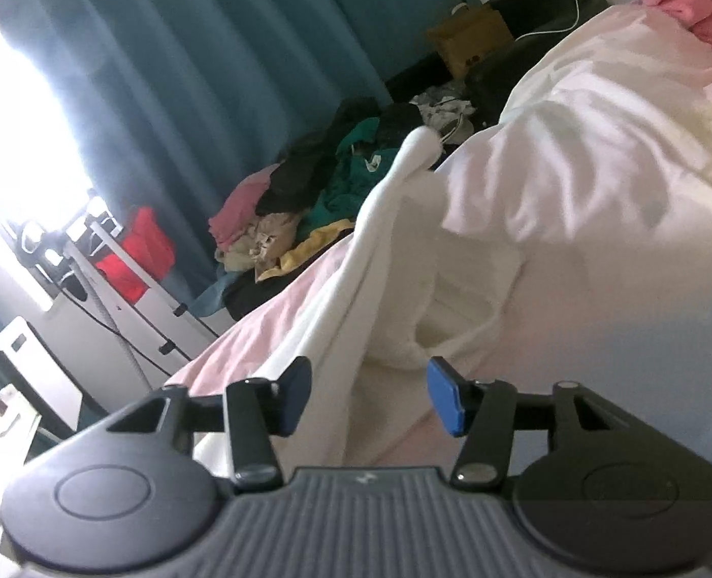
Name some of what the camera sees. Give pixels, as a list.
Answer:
- sweatshirt (387,225)

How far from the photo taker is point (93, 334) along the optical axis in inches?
56.42

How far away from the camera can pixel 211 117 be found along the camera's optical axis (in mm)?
1203

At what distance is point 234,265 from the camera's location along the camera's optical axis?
45.08 inches

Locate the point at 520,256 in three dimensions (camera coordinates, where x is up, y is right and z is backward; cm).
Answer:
(2.6, 13.5, -28.9)

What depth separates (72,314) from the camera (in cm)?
137.3

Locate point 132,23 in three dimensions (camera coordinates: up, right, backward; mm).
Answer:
(974, -844, -954)

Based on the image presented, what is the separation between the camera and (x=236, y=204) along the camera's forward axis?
46.16 inches

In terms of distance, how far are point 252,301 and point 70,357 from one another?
1.192m

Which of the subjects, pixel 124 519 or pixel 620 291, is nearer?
pixel 124 519

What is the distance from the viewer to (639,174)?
0.256 m

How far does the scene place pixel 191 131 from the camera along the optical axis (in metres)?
1.199

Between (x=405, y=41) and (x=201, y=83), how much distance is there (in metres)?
0.824

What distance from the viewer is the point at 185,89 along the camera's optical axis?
3.715ft

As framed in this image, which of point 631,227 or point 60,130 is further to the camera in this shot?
point 60,130

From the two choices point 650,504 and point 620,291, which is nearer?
point 650,504

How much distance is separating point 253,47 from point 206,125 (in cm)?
33.8

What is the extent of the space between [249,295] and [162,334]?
276mm
